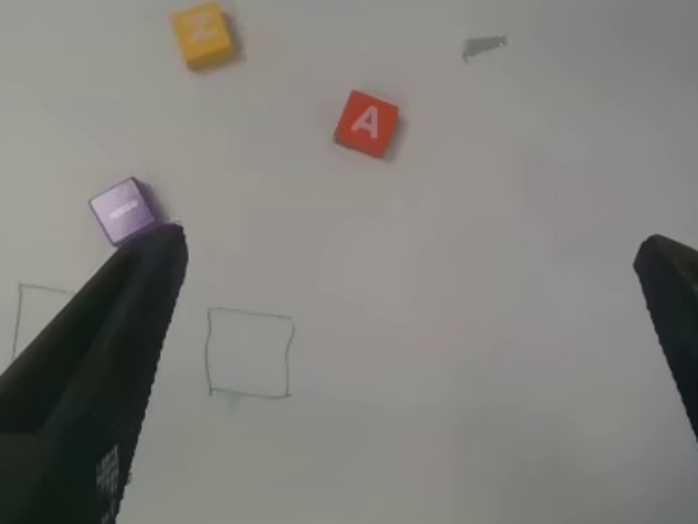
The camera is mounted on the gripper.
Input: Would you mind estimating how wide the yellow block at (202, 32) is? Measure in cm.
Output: ~2.8 centimeters
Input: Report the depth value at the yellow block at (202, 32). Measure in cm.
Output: ~35.5 centimeters
